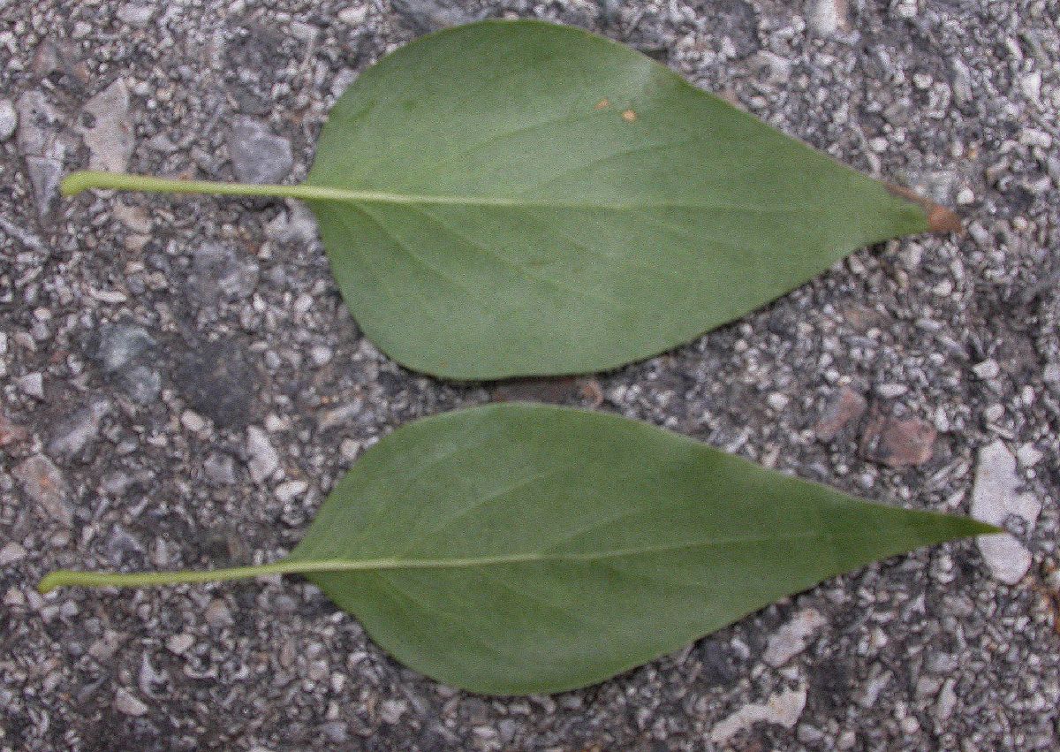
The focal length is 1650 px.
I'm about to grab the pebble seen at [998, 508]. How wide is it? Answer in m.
Roughly 0.007m
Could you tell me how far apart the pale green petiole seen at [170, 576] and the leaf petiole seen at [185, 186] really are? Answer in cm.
Roughly 4.1cm
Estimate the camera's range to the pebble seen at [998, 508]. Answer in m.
Roughly 0.174m
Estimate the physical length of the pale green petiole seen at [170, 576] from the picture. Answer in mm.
Roughly 31mm
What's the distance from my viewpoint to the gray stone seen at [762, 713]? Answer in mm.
Roughly 174mm
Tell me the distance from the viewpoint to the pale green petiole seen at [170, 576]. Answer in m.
Roughly 0.172m
